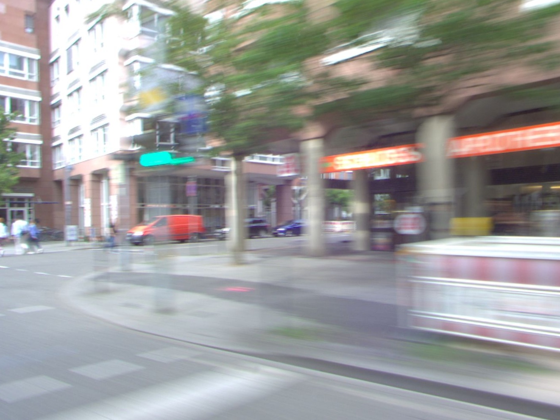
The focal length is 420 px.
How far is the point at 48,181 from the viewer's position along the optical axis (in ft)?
127

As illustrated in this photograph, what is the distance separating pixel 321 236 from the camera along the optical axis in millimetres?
15086

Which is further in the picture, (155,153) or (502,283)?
(155,153)

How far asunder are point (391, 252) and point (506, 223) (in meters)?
6.88

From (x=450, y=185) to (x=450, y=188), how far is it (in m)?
0.08

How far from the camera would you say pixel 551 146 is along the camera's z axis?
31.0ft

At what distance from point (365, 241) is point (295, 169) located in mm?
4131

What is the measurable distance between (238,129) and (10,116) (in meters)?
27.9

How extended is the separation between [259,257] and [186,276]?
4.97 metres

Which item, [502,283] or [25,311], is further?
[25,311]

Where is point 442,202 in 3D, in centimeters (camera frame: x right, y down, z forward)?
(408, -18, 1013)

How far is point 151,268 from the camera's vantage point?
1309cm

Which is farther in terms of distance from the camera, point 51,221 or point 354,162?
point 51,221

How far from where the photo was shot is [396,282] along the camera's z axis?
9.18m

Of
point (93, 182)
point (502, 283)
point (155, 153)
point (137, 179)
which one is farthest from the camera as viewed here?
point (93, 182)

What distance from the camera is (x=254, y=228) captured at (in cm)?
3241

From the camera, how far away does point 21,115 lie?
110 ft

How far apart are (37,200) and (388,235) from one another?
32882 millimetres

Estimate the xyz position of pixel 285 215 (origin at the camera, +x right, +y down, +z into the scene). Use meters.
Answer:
(0.63, 0.49, 38.19)

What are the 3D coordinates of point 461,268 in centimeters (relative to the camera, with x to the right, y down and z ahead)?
(200, 62, 442)

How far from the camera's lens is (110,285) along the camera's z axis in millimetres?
10161

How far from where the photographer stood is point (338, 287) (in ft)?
28.9

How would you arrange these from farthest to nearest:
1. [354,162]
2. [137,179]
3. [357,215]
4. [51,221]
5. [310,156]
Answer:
[51,221] > [137,179] > [357,215] > [310,156] > [354,162]
